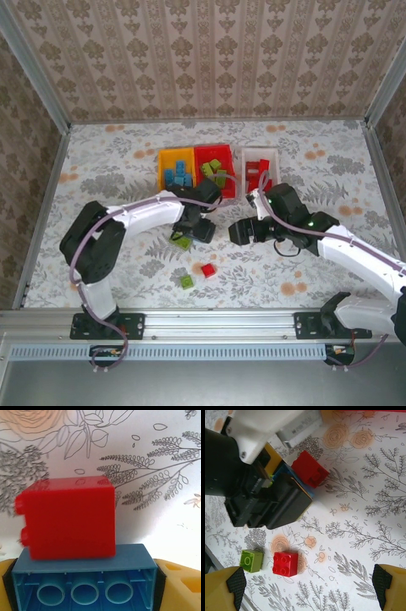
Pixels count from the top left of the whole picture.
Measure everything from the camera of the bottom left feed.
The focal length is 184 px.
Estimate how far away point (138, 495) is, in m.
0.105
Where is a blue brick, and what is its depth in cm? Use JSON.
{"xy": [83, 577], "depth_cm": 8.1}
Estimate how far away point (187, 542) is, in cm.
11.3
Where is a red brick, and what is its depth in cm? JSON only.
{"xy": [67, 518], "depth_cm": 7.7}
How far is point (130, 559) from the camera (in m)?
0.082
